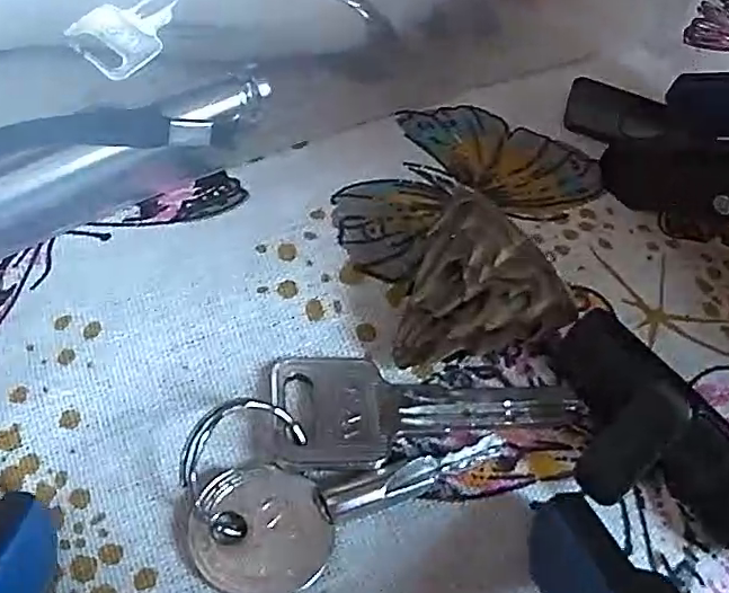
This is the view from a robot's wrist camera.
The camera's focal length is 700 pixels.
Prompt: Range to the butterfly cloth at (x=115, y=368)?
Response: 0.127 m

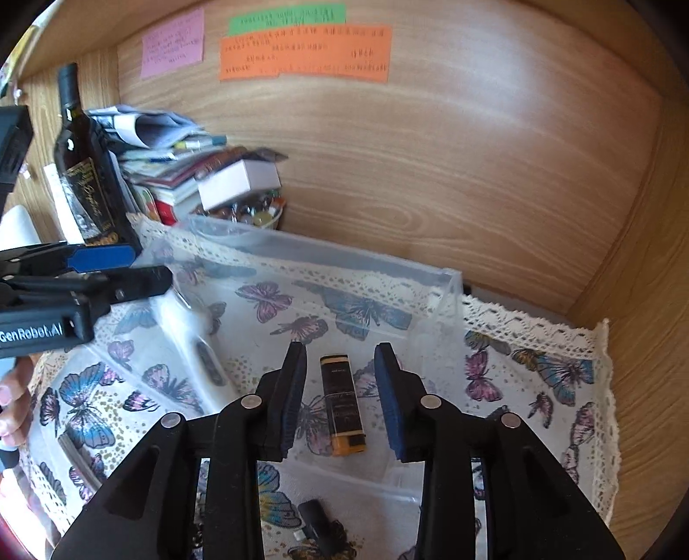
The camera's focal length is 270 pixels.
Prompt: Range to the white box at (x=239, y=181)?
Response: 0.253 m

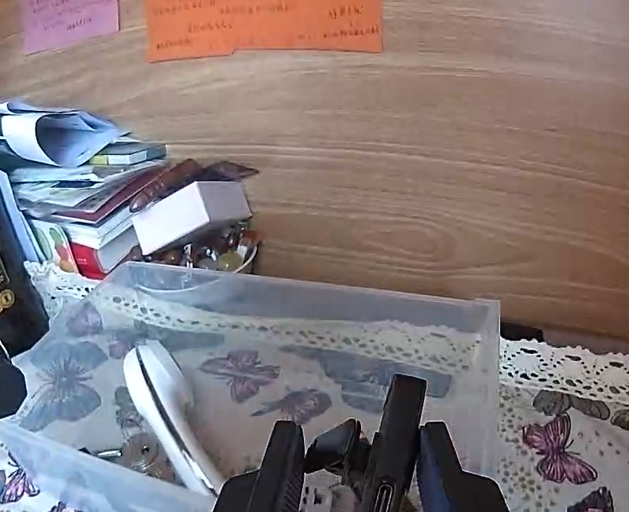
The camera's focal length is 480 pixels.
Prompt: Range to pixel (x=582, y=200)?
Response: 0.320 m

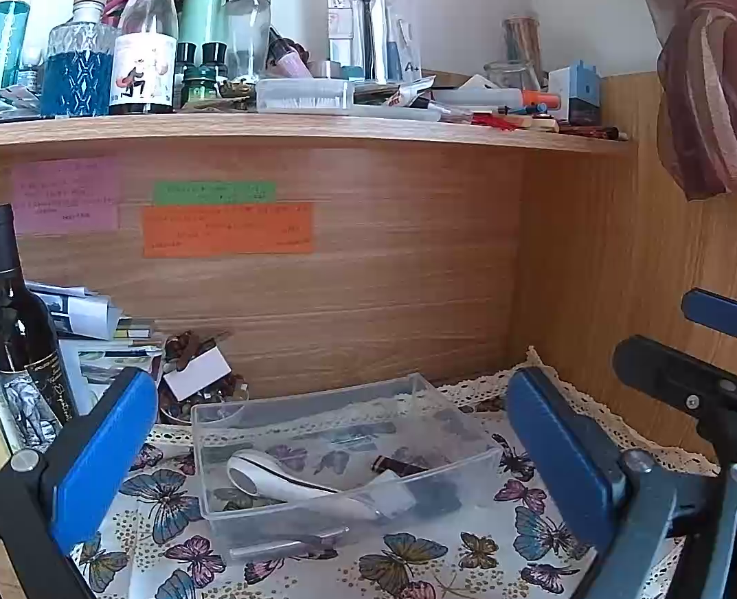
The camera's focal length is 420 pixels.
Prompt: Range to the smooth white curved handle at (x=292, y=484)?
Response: 0.355 m

